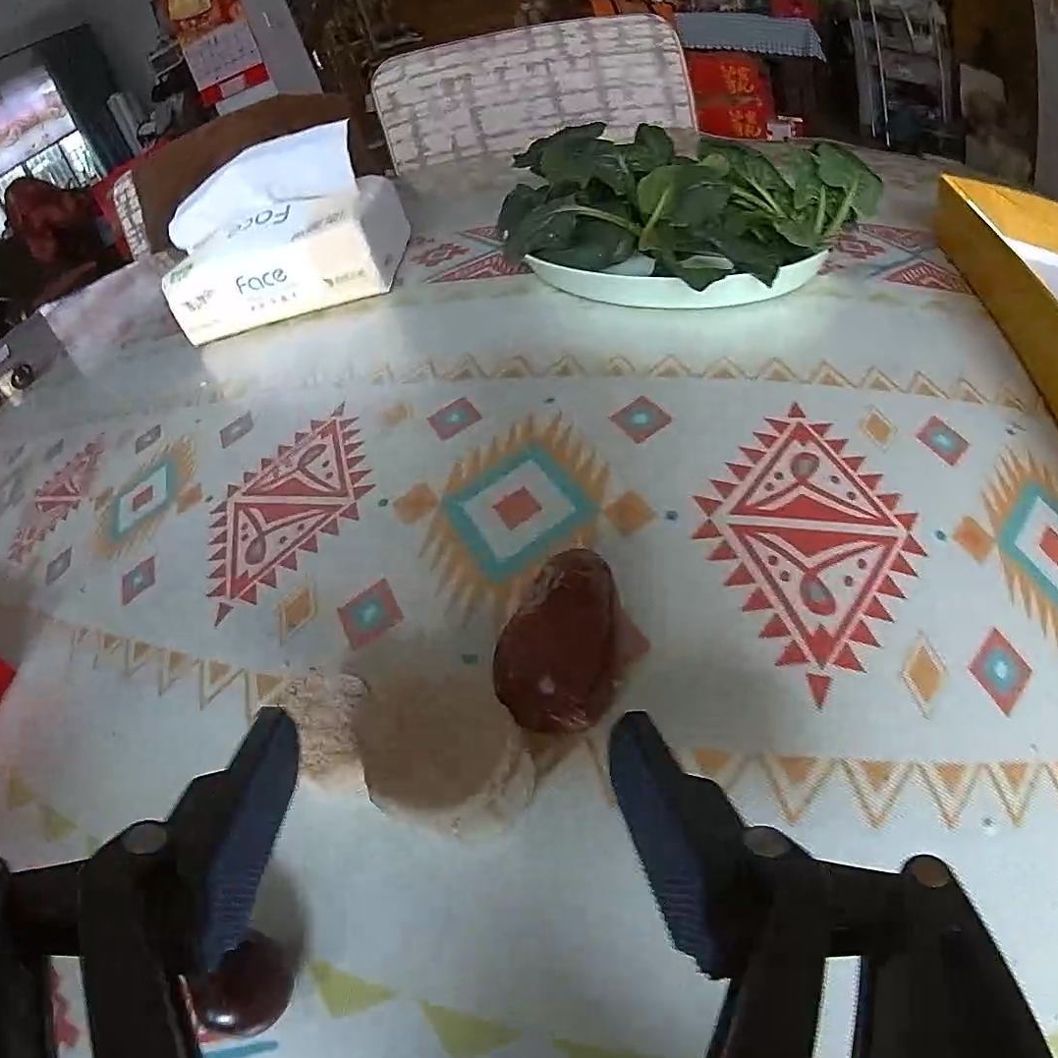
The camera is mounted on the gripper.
1. Which side of the dark red fruit at pixel (x=559, y=641) would I tap, left or right as seen in the image, to move it closer to the dark round fruit at pixel (x=245, y=980)?
right
2. Pulling the tissue box at pixel (x=284, y=253) to centre it in the picture: is the trailing edge its left or right side?
left
3. Suppose a robot labels objects in order along a horizontal pass, and the dark red fruit at pixel (x=559, y=641) gets an earlier label than the dark round fruit at pixel (x=245, y=980). Did it start at the right or left?
right
4. Which way should the camera pan to bring the tissue box at pixel (x=284, y=253) to the middle of the frame: left or right?
left
